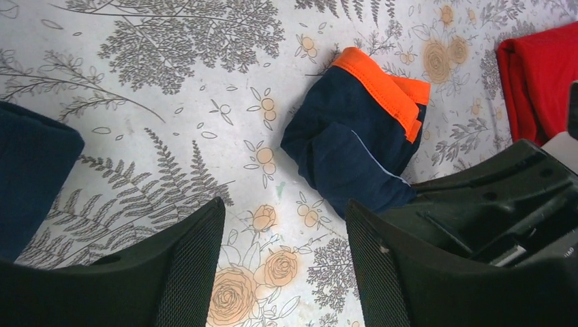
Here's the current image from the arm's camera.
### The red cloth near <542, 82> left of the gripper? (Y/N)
N

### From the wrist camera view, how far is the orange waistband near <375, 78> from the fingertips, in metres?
0.117 metres in a straight line.

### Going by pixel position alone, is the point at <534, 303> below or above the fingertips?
In the camera image, the point at <534, 303> is below the fingertips.

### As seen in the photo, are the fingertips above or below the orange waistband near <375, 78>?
The fingertips appear below the orange waistband near <375, 78> in the photo.

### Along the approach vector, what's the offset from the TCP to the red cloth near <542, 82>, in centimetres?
Around 21.3 centimetres to go.

